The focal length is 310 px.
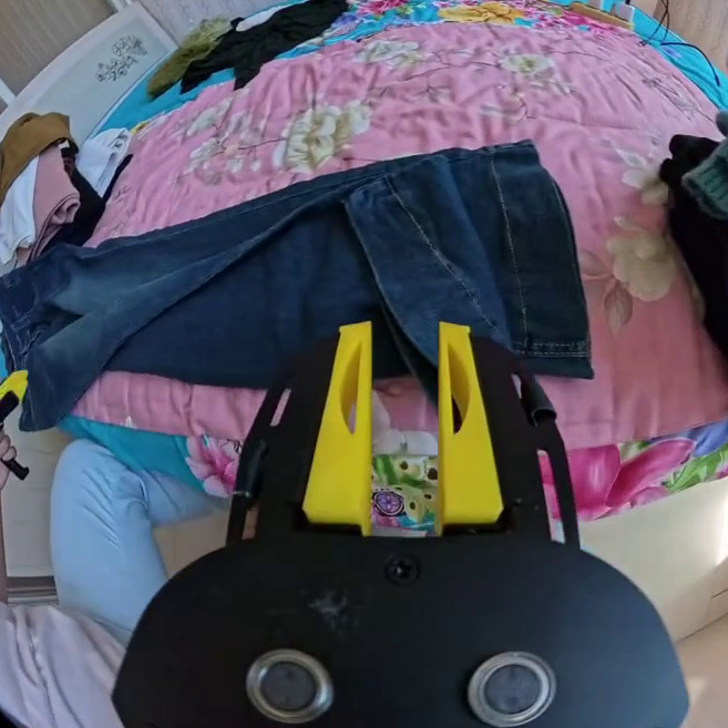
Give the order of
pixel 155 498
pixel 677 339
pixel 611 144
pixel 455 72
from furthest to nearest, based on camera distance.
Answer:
pixel 155 498, pixel 455 72, pixel 611 144, pixel 677 339

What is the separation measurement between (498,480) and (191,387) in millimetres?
363

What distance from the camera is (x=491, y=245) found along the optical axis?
260mm

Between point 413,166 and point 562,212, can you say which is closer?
point 562,212

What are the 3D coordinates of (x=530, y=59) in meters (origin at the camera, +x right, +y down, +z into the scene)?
(0.279, -0.530, 0.319)

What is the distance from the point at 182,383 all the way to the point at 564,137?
0.574 metres

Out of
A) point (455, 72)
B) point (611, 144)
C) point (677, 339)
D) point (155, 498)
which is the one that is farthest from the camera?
point (155, 498)

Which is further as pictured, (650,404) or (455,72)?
(455,72)

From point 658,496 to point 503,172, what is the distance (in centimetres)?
40.4

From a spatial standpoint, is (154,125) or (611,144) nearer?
(611,144)

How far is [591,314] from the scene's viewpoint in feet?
0.758

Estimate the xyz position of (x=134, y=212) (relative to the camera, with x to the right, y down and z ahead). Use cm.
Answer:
(-49.2, -29.3, 50.4)

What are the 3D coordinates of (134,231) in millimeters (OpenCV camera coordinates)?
(-457, -239, 482)

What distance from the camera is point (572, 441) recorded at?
22.3 centimetres

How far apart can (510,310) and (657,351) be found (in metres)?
0.153

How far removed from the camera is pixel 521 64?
1.057 ft

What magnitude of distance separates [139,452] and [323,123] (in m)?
0.602

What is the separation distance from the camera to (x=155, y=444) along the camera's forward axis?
386 mm

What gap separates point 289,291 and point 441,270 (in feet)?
0.519

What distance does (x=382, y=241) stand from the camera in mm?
293

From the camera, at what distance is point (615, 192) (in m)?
0.239

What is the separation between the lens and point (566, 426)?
0.225 m

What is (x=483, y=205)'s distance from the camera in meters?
0.267
